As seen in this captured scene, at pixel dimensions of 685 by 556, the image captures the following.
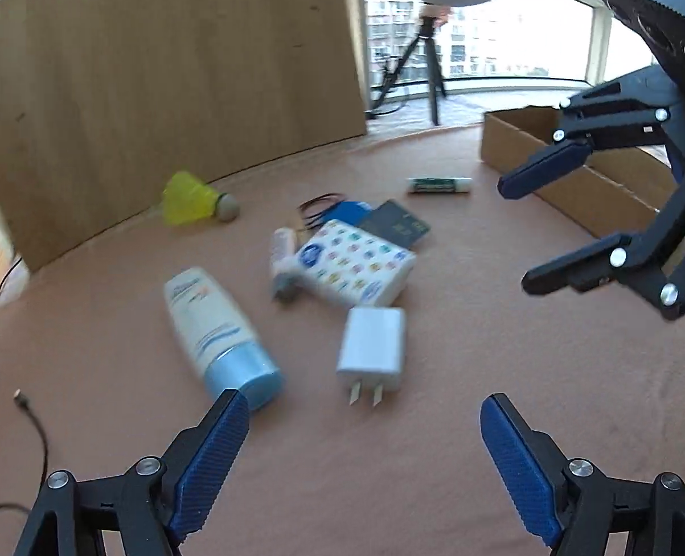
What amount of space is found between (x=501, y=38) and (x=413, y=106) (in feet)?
1.272

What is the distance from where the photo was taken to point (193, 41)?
13.25 inches

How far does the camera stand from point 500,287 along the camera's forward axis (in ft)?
0.813

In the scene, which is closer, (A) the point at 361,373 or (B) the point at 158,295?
(A) the point at 361,373

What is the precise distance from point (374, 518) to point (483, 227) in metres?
0.257

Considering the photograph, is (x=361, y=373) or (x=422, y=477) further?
(x=361, y=373)

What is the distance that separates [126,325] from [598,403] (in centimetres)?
36.4

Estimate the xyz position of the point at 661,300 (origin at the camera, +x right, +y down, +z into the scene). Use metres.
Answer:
(0.117, 0.006, 0.089)

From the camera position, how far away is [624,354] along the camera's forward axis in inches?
7.36

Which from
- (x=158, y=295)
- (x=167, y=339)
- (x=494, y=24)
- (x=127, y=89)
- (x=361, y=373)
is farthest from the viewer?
(x=494, y=24)

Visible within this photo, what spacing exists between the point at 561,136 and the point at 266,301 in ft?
0.750

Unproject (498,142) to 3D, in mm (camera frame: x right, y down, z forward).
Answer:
(179, -161, 359)

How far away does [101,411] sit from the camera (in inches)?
7.93

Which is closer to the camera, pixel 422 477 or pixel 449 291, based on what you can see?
pixel 422 477

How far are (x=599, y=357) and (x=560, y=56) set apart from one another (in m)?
1.035

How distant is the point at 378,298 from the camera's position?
0.222 metres

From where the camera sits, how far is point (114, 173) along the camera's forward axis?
0.371 metres

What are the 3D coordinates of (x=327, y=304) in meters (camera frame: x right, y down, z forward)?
(-0.011, 0.019, 0.255)

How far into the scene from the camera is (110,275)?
1.043 feet

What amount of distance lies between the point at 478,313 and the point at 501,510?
13.5 cm

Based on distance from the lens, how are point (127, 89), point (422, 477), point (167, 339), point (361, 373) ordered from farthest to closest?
point (127, 89)
point (167, 339)
point (361, 373)
point (422, 477)

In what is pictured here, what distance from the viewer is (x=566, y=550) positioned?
39 millimetres

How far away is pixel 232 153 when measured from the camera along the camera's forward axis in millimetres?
432
